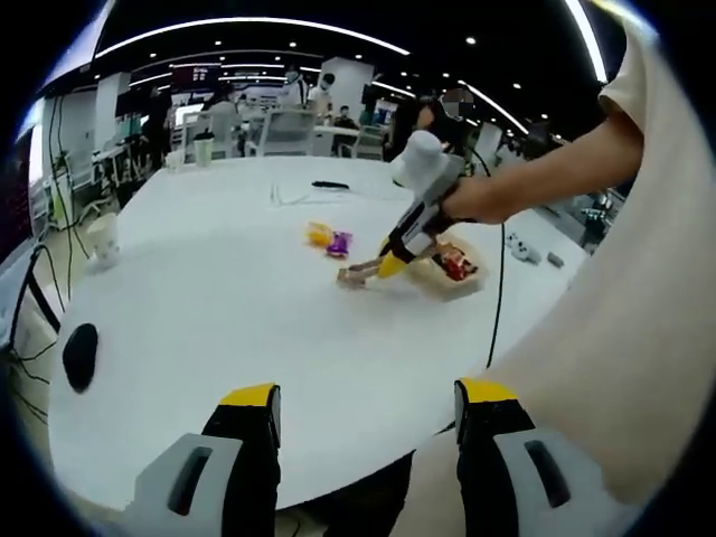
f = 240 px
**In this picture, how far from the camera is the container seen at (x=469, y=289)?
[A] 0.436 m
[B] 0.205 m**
[A]

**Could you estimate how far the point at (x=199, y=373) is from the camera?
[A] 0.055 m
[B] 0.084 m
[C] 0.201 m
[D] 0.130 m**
[C]

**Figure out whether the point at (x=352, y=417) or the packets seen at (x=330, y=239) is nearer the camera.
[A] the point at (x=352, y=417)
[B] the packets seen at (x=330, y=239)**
[A]

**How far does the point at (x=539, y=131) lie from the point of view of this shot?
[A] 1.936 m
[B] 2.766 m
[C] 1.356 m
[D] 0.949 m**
[C]

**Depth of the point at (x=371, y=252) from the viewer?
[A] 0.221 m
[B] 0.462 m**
[B]

